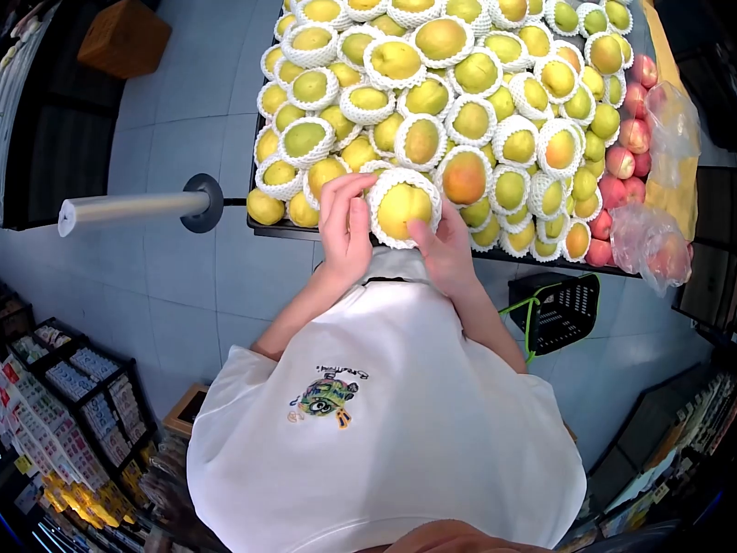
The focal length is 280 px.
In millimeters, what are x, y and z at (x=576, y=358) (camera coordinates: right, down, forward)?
(1587, 648, 1664)

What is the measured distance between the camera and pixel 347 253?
0.330m

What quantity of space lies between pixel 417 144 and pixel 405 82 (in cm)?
9.8

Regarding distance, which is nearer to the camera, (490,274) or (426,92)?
(426,92)

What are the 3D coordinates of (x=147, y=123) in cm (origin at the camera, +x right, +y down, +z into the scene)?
(-144.5, -99.0, 122.1)

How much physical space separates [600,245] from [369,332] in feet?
1.911

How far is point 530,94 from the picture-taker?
0.320 metres

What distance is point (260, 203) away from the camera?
1.548 ft

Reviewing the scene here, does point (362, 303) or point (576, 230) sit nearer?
point (362, 303)

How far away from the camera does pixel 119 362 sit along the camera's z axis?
151.0 centimetres

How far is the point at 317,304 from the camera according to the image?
377 millimetres

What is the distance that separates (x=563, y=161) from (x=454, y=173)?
21.7cm

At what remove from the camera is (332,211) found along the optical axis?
314 millimetres

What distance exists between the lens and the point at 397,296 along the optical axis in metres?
0.410

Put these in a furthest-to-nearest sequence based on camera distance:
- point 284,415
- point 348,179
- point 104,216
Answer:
point 104,216
point 348,179
point 284,415

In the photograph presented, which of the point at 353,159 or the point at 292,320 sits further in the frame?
the point at 353,159

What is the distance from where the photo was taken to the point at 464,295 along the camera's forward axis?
1.192 ft

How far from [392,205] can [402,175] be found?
0.037 m

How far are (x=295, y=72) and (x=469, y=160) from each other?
1.083ft

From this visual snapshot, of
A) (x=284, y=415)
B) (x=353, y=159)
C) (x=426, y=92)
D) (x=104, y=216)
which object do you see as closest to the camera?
(x=284, y=415)

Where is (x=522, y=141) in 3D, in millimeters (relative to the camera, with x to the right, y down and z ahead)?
(249, -208, 362)

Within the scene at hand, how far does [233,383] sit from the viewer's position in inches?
11.06

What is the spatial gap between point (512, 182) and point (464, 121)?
12.7 cm
